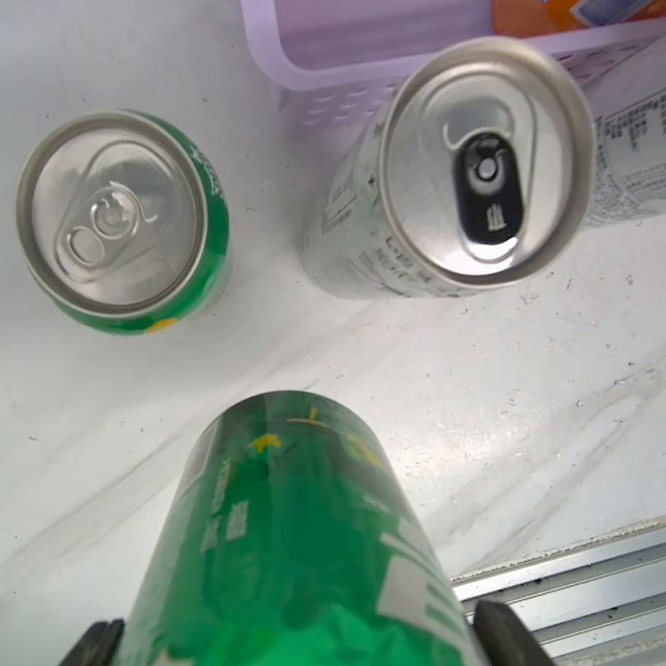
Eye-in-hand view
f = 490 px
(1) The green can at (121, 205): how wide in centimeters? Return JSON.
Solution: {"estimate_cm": 5.8}
